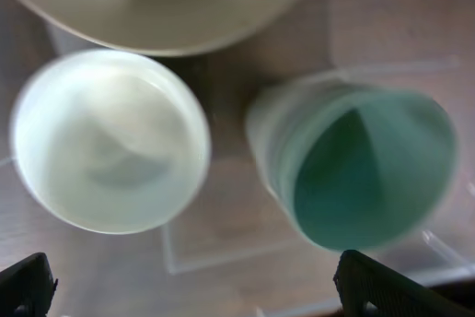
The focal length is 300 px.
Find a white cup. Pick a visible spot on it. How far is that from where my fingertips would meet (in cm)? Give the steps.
Where the fingertips would meet: at (195, 268), depth ≈ 9.5 cm
White cup: at (111, 144), depth ≈ 21.9 cm
Ahead = object depth − fingertip depth = 21.9 − 9.5 = 12.4 cm
Right of the fingertips ≈ -6.2 cm
Down from the fingertips ≈ -4.7 cm
Distance = √(ahead² + right² + down²) = √(12.4² + (-6.2)² + (-4.7)²) = 14.6 cm
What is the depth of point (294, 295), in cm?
32.2
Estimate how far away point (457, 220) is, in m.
0.305
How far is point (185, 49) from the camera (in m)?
0.169
